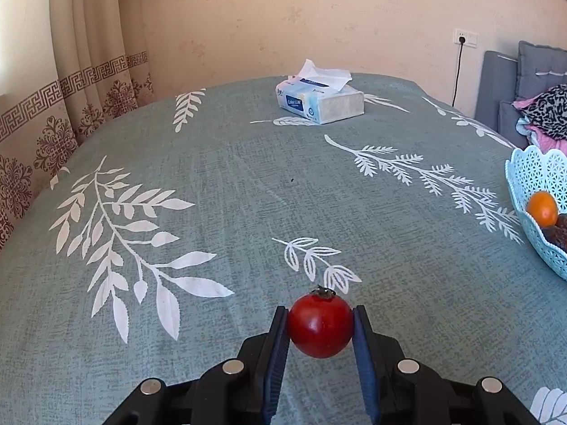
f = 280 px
(1) What does the red fruit at [320, 328] measure across?
Solution: 2.9 cm.
(2) What is the distance between the camera and the red fruit at [320, 328]?
Solution: 10.7 cm.
